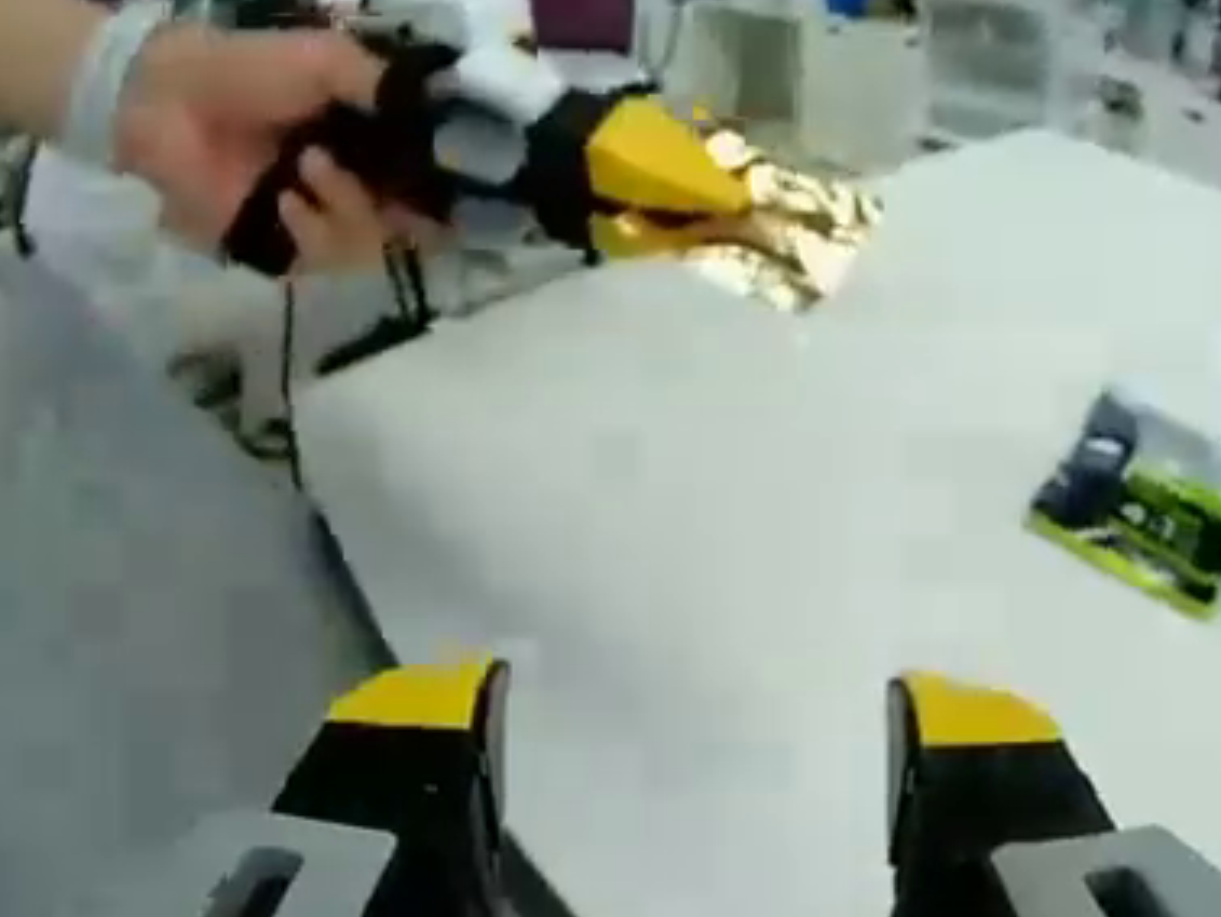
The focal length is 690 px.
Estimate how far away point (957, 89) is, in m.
1.845
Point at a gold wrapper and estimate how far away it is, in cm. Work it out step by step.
Location: (788, 247)
Opposite edges: (743, 292), (796, 170)
Size in pixels = sqrt((796 - 743)^2 + (292 - 170)^2) = 133 px
Actual size ≈ 4.1 cm
Depth = focal length * actual size / size in pixels = 690 * 4.1 / 133 = 21.3 cm
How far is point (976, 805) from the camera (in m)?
0.065
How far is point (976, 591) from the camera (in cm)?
28.5
